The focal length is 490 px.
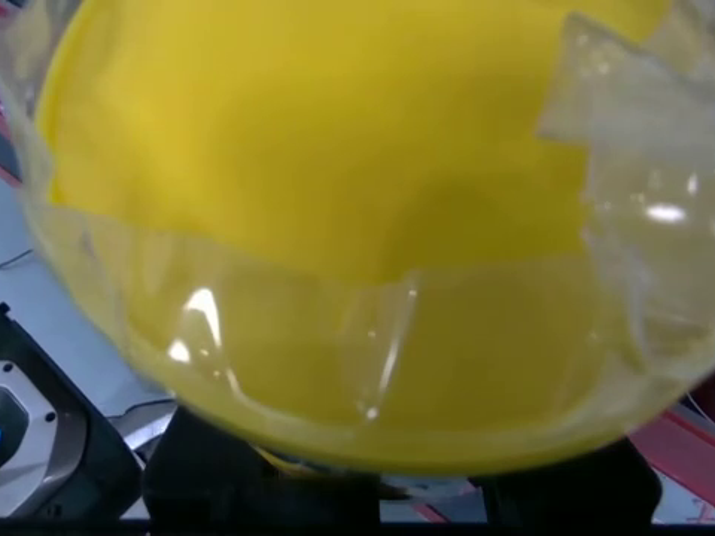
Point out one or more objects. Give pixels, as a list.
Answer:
- yellow lid [347,194]

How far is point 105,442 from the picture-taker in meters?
0.37

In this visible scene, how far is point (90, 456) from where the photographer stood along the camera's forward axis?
1.199 ft

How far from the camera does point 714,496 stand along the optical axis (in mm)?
252

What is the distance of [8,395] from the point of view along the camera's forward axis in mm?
379

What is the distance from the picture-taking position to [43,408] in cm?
37.3

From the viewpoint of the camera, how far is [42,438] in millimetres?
364

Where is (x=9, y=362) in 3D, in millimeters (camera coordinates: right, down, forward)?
(-291, 79, 391)

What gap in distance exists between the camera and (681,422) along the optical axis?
23.8 cm

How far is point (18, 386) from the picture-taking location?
14.98 inches
